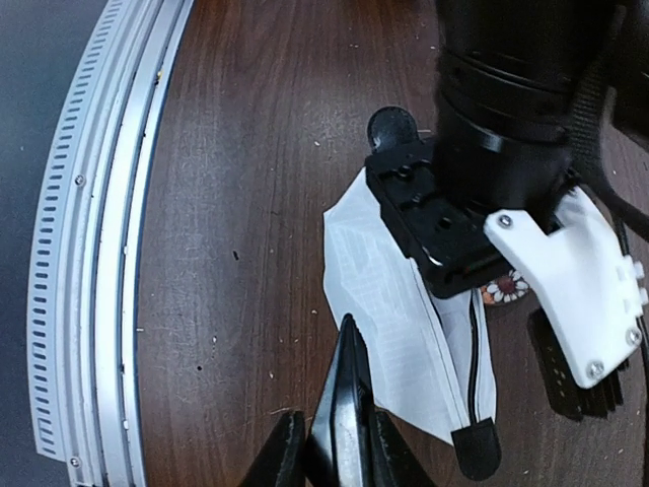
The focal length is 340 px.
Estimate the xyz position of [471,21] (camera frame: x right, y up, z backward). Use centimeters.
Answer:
(4.1, 6.3, -8.0)

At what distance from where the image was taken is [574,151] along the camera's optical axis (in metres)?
0.083

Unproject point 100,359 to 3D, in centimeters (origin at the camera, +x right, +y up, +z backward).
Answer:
(-20.4, -10.6, -24.8)

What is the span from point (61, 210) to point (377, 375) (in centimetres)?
31.8

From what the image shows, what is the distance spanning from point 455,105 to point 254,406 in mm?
262

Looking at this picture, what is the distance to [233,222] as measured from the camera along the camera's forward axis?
0.286 metres

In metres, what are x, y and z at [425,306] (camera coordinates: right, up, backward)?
(0.057, -0.039, -0.199)

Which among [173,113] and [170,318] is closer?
[170,318]

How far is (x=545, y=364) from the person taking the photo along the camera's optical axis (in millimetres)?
111

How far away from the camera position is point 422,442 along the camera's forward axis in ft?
0.882

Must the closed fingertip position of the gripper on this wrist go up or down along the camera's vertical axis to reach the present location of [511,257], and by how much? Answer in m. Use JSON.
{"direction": "up", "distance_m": 0.049}

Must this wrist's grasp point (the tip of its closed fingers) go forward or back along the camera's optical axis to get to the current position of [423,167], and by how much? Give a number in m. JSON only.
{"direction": "forward", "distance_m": 0.052}

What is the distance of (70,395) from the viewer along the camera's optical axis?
0.769 ft

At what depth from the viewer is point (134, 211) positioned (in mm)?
277

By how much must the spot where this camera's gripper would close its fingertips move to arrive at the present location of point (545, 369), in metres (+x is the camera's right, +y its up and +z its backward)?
(0.084, 0.003, -0.020)

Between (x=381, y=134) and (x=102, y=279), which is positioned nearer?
(x=381, y=134)

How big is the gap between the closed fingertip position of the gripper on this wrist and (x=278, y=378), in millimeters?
189

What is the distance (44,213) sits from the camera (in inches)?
10.25

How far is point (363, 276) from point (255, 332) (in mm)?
114

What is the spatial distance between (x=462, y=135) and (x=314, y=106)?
236 mm

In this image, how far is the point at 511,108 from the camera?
89 mm

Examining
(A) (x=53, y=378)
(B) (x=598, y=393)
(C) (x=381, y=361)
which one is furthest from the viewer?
(A) (x=53, y=378)

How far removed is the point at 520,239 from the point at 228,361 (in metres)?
0.239

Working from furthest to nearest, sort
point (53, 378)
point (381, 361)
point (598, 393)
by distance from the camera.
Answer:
point (53, 378) → point (381, 361) → point (598, 393)

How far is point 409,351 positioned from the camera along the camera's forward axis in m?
0.195

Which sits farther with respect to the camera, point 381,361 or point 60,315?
point 60,315

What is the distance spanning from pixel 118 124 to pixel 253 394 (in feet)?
0.943
